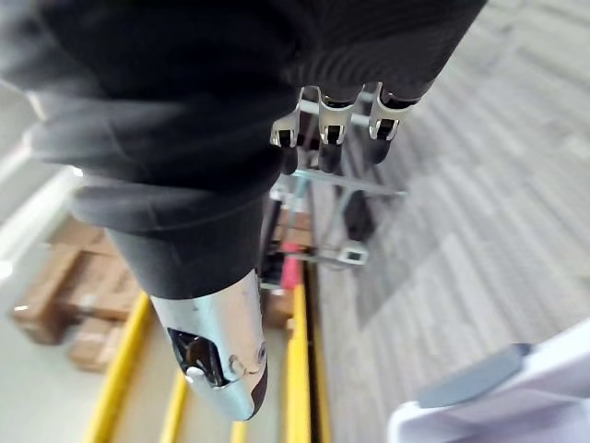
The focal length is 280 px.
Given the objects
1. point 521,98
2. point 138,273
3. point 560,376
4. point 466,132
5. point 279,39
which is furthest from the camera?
point 466,132

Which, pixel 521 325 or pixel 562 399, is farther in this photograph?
pixel 521 325

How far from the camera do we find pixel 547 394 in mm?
230

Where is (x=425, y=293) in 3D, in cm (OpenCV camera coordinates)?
(54.9, 24.6, 112.5)

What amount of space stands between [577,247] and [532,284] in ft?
0.457

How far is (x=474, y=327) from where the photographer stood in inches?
34.93

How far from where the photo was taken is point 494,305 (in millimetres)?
833

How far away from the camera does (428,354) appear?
3.496 ft

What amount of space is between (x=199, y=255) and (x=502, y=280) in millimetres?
1004

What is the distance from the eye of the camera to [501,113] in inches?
35.52

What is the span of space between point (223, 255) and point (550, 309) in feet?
3.032

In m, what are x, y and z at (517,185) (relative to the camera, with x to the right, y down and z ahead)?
(0.666, -0.134, 0.816)

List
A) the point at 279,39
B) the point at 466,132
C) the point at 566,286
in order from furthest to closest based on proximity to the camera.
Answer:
the point at 466,132 → the point at 566,286 → the point at 279,39

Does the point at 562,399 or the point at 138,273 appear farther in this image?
the point at 562,399

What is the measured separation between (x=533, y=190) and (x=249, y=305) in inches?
38.42

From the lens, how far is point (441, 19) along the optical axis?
0.057 metres

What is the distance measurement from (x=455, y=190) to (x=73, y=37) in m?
1.209

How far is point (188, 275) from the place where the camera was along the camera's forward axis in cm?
6.8

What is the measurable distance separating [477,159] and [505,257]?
1.174 feet

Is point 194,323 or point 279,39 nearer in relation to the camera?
point 279,39

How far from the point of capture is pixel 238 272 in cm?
7.8

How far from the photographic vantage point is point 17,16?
36 millimetres

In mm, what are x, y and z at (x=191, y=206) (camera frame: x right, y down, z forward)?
(-18, -5, 54)
